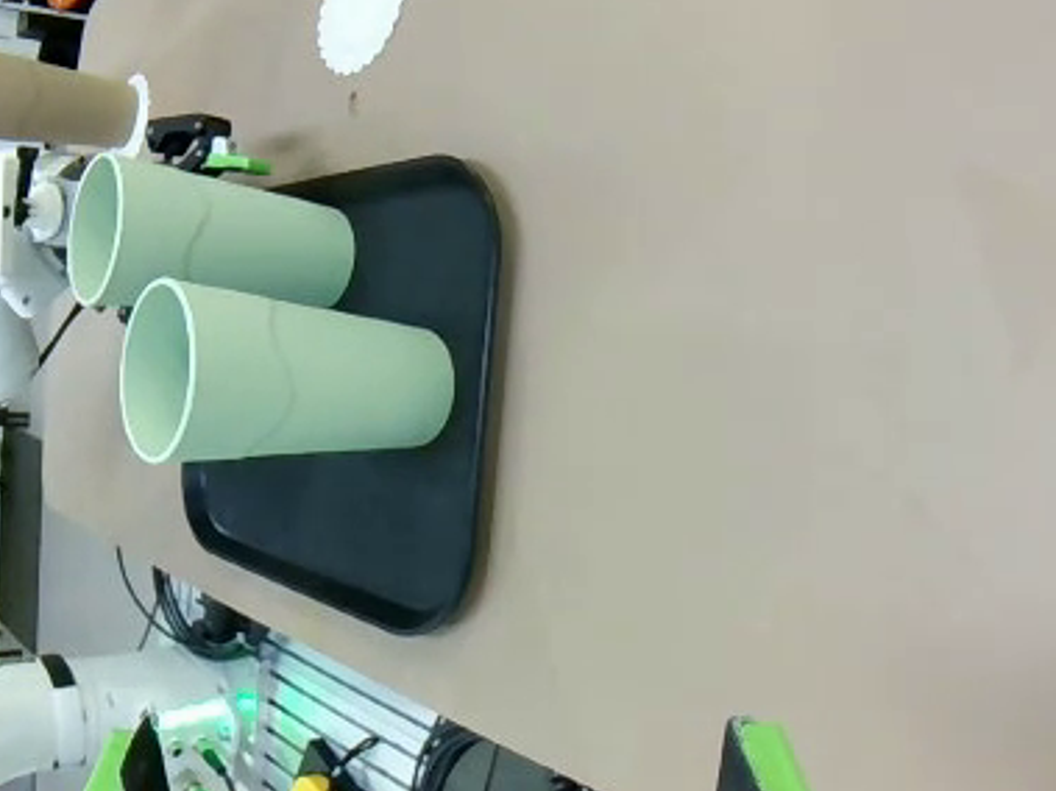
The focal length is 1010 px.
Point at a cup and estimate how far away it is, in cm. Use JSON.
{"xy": [232, 374], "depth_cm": 44.2}
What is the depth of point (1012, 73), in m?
0.30
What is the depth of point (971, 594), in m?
0.32
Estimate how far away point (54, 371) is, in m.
1.08
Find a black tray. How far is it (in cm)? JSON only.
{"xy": [369, 533], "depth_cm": 59.8}
